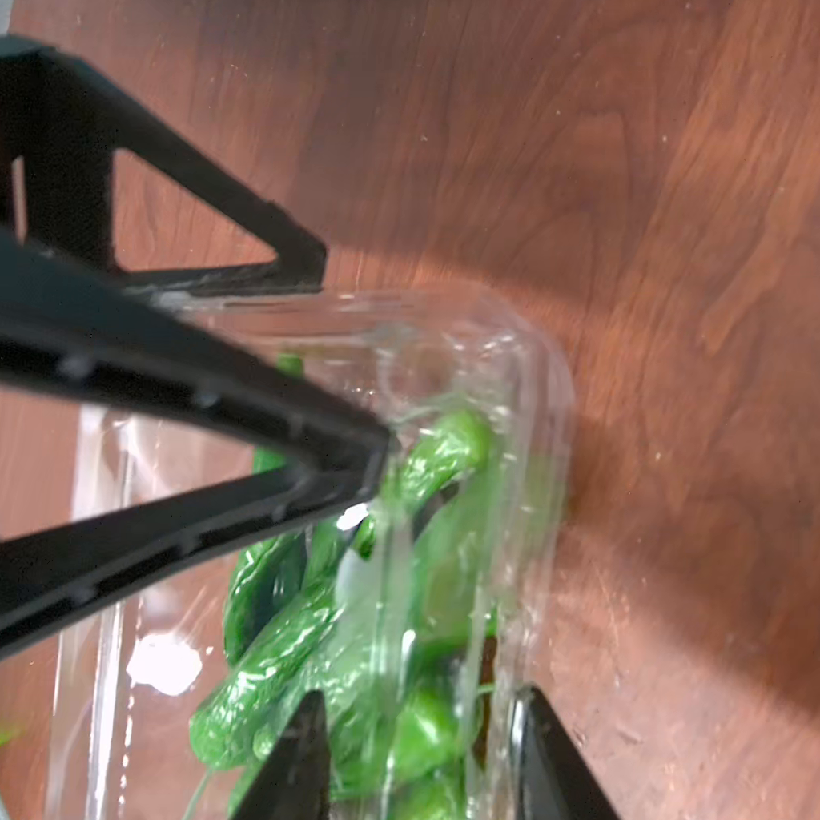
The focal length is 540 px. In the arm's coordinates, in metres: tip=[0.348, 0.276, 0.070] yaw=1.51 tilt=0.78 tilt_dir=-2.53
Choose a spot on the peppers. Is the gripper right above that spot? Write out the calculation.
Peppers: pixel (300, 641)
Spot straight below the gripper: (550, 648)
Offset right in the picture ≈ -0.060 m
Offset up in the picture ≈ -0.001 m
Picture right, in the arm's axes = (cos(yaw), sin(yaw)) = (cos(1.51), sin(1.51)) = (0.061, 0.998)
Picture up, in the arm's axes = (-sin(yaw), cos(yaw)) = (-0.998, 0.061)
Move = offset right × picture right + offset up × picture up = -0.060 × (0.061, 0.998) + (-0.001) × (-0.998, 0.061) = (-0.003, -0.060) m
New position = tip + move = (0.348, 0.276) + (-0.003, -0.060) = (0.345, 0.216) m
Distance to move = √((-0.003)² + (-0.060)²) = 0.060 m
Lined up (within 0.02 m)? 0.060 ≥ 0.02, so no
